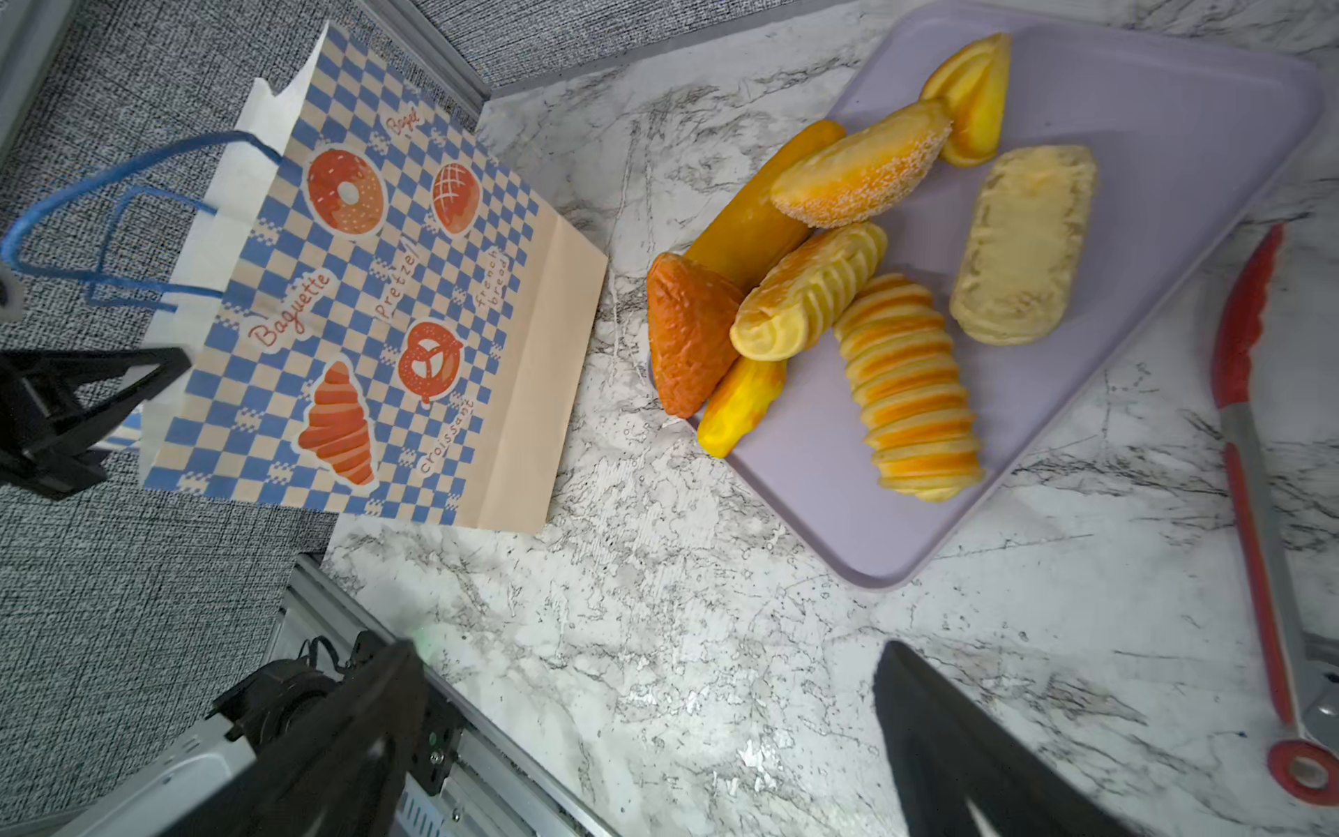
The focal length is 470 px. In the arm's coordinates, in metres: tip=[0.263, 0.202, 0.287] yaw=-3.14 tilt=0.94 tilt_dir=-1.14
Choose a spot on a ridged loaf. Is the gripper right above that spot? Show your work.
Ridged loaf: at (909, 391)
Spot straight below the gripper: (847, 613)
Offset right in the picture ≈ 0.060 m
Offset up in the picture ≈ 0.122 m
Picture right, in the arm's axes = (cos(yaw), sin(yaw)) = (cos(-3.14), sin(-3.14)) = (-1.000, -0.002)
Picture up, in the arm's axes = (-sin(yaw), cos(yaw)) = (0.002, -1.000)
Move = offset right × picture right + offset up × picture up = 0.060 × (-1.000, -0.002) + 0.122 × (0.002, -1.000) = (-0.060, -0.122) m
Target = tip + move = (0.263, 0.202) + (-0.060, -0.122) = (0.203, 0.080) m
Distance to move = √((-0.060)² + (-0.122)²) = 0.136 m
Lined up (within 0.02 m)? 0.136 ≥ 0.02, so no
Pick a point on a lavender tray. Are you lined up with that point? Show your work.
Lavender tray: at (1160, 109)
Spot straight below the gripper: (847, 613)
Offset right in the picture ≈ 0.229 m
Offset up in the picture ≈ 0.280 m
Picture right, in the arm's axes = (cos(yaw), sin(yaw)) = (cos(-3.14), sin(-3.14)) = (-1.000, -0.002)
Picture up, in the arm's axes = (-sin(yaw), cos(yaw)) = (0.002, -1.000)
Move = offset right × picture right + offset up × picture up = 0.229 × (-1.000, -0.002) + 0.280 × (0.002, -1.000) = (-0.228, -0.280) m
Target = tip + move = (0.263, 0.202) + (-0.228, -0.280) = (0.035, -0.078) m
Distance to move = √((-0.228)² + (-0.280)²) = 0.361 m
Lined up (within 0.02 m)? 0.361 ≥ 0.02, so no
